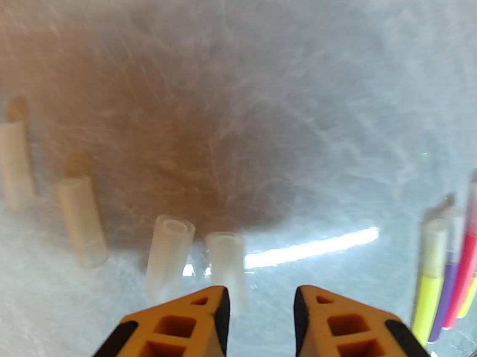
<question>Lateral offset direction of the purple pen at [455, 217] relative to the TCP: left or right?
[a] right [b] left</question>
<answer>a</answer>
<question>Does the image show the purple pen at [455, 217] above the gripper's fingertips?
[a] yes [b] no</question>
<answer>a</answer>
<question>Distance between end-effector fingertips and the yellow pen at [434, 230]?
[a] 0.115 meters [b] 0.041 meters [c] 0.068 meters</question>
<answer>a</answer>
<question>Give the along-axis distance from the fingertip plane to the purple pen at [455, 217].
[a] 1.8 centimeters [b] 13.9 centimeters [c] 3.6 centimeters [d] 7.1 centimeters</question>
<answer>c</answer>
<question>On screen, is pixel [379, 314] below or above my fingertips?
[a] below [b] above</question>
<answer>a</answer>
